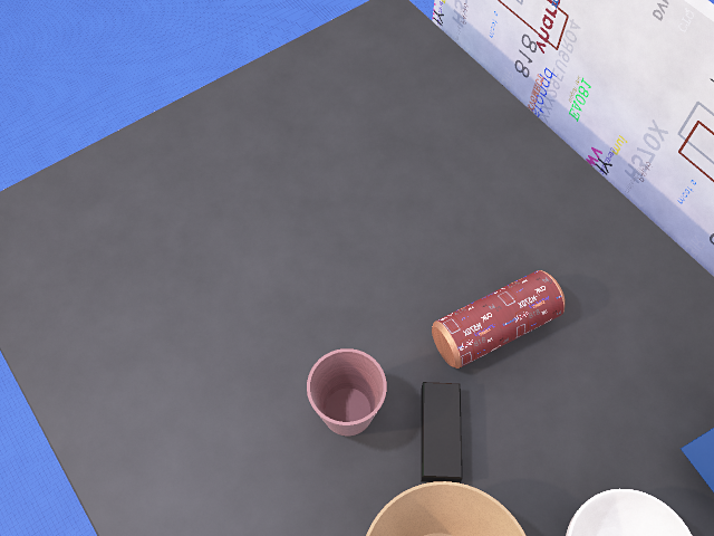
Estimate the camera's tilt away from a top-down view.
29°

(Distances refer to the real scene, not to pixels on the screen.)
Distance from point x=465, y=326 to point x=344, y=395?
14.2 cm

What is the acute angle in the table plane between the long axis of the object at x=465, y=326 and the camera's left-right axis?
28°

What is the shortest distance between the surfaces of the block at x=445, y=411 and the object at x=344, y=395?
4.5 cm

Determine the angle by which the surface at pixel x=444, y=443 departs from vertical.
90°

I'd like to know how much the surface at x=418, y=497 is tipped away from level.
66°

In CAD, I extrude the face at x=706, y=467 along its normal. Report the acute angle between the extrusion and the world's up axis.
49°

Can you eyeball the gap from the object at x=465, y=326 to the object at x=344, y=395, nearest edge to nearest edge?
8.0 cm

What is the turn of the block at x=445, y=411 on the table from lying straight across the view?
87°

